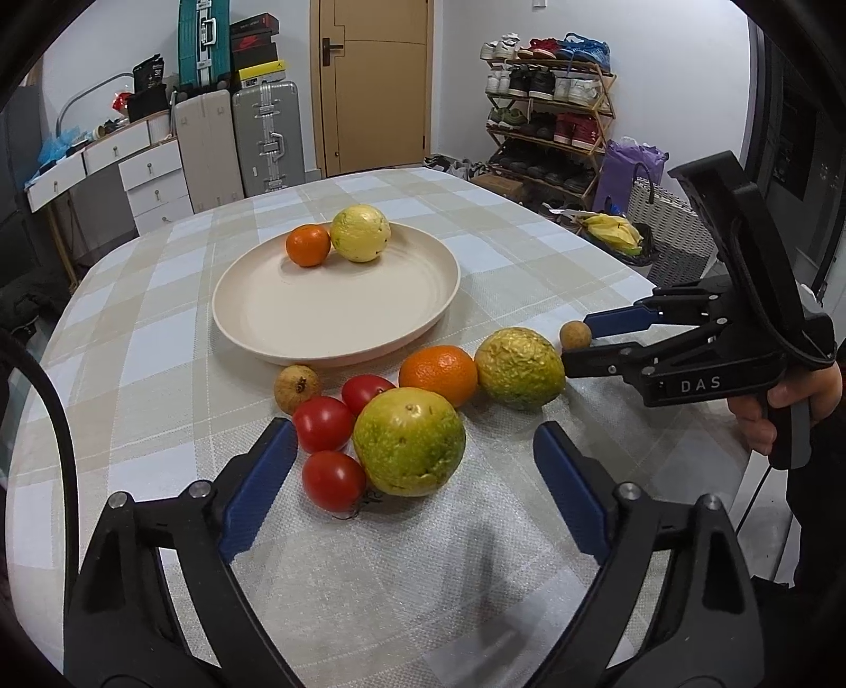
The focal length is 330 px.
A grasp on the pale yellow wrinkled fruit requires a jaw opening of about 2.5 in.
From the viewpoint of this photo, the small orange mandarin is 12.9 in away.
